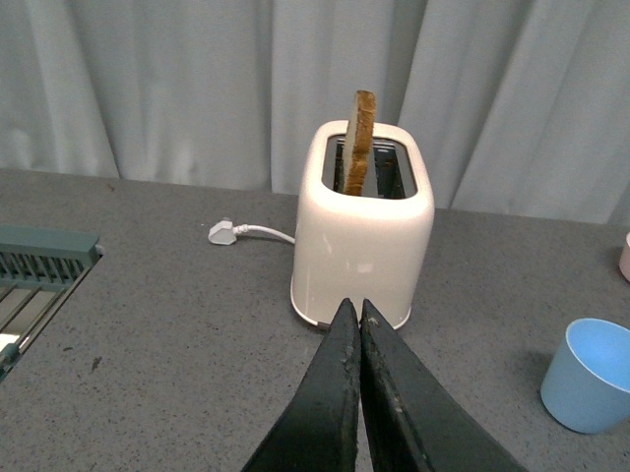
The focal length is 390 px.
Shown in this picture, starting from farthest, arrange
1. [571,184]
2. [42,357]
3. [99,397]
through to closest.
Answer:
[571,184]
[42,357]
[99,397]

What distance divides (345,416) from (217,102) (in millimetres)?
608

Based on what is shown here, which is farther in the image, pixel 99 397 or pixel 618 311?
pixel 618 311

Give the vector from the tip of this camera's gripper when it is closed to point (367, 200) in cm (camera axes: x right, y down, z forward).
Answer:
(3.6, -5.5, 24.1)

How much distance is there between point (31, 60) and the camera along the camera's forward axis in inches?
22.78

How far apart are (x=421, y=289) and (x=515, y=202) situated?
0.28 metres

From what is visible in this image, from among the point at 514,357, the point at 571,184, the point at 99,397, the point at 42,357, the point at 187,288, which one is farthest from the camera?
the point at 571,184

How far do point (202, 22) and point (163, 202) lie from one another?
0.27m

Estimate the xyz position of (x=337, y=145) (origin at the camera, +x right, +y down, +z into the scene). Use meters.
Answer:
(0.026, -0.110, 0.448)

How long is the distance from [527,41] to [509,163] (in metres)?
0.17

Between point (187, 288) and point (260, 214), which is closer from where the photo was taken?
point (187, 288)

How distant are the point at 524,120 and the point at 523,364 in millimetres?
348

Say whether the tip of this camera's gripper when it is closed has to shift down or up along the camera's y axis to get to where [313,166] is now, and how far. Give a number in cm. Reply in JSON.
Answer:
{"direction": "up", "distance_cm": 9.4}

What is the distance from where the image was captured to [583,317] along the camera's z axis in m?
0.48

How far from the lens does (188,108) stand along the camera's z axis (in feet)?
2.00

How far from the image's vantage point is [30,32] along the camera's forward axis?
555 millimetres

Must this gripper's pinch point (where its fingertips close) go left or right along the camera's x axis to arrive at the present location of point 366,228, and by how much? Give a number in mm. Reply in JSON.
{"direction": "right", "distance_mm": 35}

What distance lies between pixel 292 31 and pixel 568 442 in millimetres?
557

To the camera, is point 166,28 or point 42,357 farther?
point 166,28

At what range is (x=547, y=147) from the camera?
0.59 metres

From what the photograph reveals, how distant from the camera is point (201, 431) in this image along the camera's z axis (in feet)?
1.10

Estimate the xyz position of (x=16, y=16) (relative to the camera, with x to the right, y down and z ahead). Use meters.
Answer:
(-0.417, -0.315, 0.546)

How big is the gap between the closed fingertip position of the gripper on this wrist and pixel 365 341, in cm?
1.9

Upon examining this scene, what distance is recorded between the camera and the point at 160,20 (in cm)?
53.8

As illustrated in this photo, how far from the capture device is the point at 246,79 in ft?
1.89

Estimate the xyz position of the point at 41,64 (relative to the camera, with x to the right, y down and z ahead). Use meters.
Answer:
(-0.399, -0.260, 0.570)

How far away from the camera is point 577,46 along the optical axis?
1.681 feet
